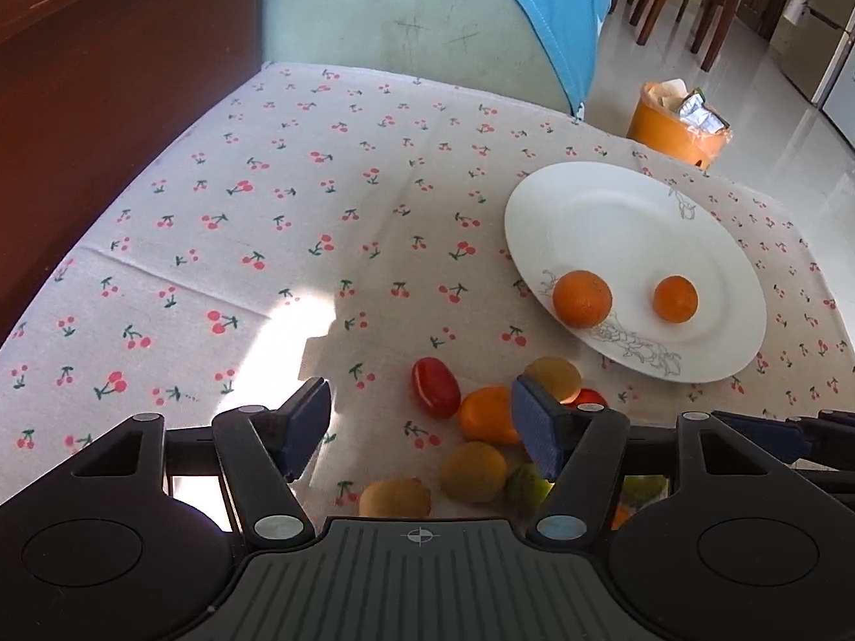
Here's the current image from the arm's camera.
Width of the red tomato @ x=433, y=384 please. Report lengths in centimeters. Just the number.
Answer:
2.0
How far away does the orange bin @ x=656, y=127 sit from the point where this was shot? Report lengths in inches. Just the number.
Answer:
30.4
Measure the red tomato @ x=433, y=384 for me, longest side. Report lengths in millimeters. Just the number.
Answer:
30
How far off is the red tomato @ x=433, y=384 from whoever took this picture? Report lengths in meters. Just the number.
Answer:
0.219
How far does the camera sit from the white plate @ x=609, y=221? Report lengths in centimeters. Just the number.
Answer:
34.3
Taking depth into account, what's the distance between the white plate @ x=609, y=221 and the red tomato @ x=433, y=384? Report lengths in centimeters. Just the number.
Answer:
20.4
